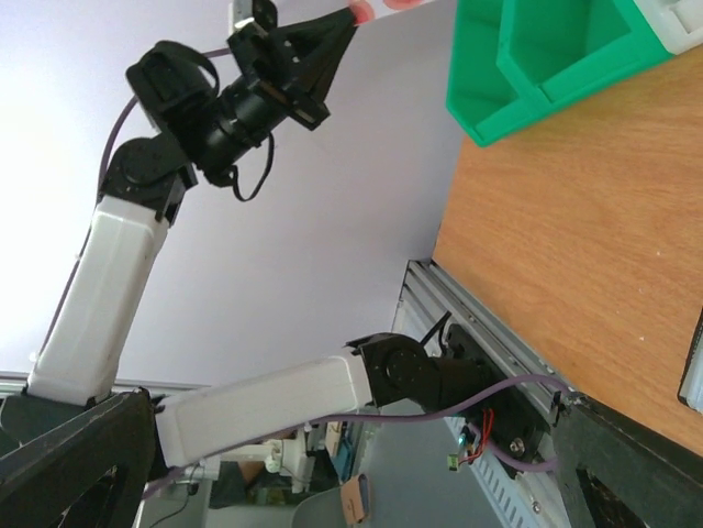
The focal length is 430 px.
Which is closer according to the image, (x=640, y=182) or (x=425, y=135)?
(x=640, y=182)

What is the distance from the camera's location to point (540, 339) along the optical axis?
40.4 centimetres

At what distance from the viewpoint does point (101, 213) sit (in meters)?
0.384

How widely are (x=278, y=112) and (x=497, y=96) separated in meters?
0.258

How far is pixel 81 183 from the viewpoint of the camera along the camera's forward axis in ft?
2.005

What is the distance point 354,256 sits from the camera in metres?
0.738

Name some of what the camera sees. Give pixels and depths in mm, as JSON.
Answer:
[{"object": "tray", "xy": [515, 78], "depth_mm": 384}, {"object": "table", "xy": [571, 253], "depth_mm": 379}]

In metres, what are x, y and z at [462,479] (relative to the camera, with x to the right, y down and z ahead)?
(0.133, 0.252, 0.497)

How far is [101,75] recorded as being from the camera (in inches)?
22.47

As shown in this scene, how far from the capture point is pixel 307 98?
39.4cm

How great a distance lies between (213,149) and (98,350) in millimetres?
212

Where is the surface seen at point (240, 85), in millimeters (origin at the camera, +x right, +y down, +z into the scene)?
(-100, -161, 395)

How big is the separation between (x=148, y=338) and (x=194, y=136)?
1.401ft

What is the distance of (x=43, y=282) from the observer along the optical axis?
2.129 feet

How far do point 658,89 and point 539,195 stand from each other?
138mm

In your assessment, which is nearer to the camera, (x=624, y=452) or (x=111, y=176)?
(x=624, y=452)

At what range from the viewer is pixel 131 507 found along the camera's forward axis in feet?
0.280

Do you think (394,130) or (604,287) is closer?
(604,287)
